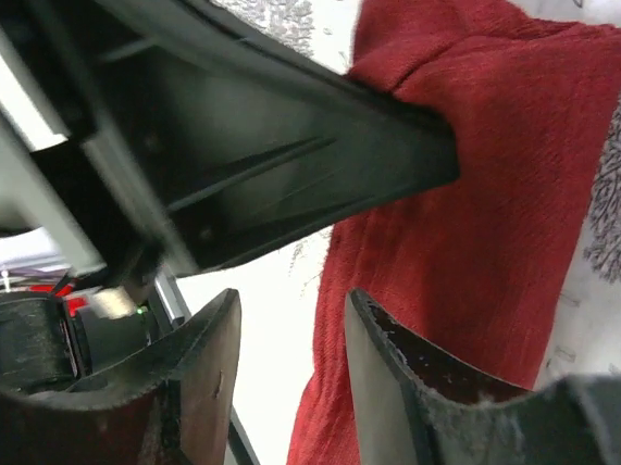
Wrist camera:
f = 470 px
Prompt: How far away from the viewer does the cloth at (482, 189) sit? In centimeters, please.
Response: 11.5 cm

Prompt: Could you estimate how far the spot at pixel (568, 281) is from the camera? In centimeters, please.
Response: 12.3 cm

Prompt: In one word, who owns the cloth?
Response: Unknown

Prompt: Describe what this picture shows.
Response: Black gripper parts are close to a folded red cloth lying on a pale, speckled surface, with some dark equipment and cables at the left.

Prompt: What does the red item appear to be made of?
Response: It seems to be made of soft woven fabric.

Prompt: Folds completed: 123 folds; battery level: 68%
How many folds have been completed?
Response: 123 folds

